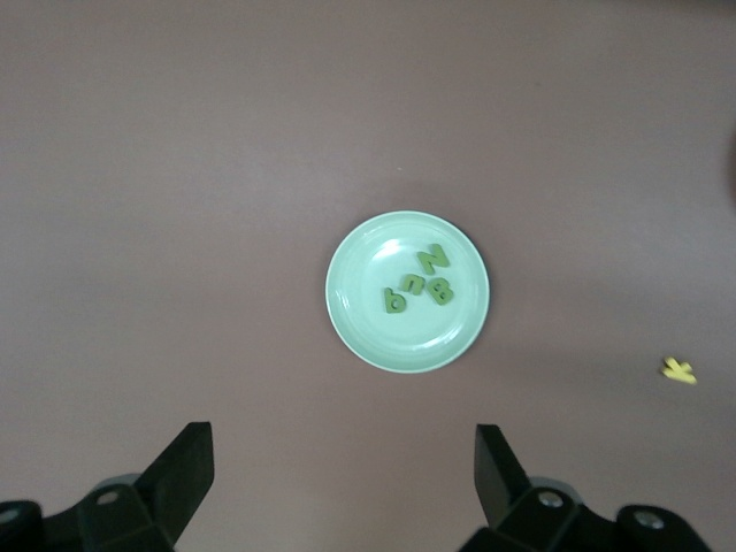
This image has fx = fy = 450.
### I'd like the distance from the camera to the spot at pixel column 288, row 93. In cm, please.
56.7 cm.

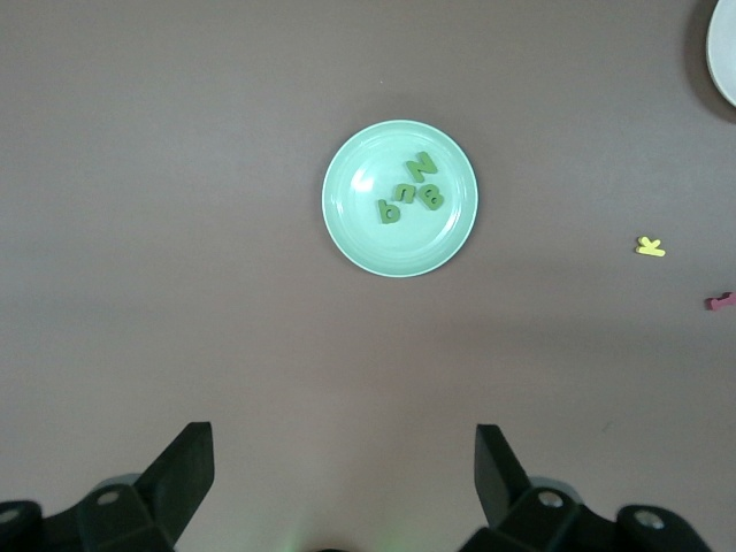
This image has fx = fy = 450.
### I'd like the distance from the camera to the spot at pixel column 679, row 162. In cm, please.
56.6 cm.

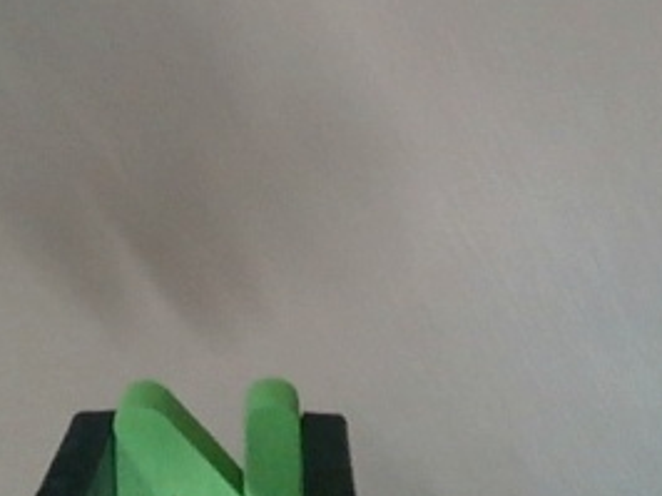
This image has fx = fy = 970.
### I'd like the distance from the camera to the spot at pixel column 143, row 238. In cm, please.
21.6 cm.

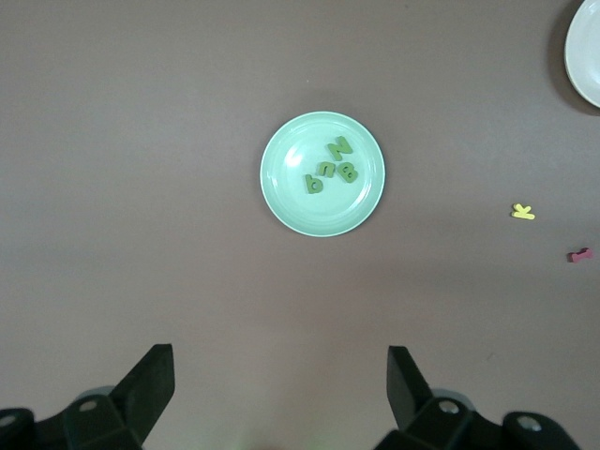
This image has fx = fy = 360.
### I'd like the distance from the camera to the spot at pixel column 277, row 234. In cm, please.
62.7 cm.

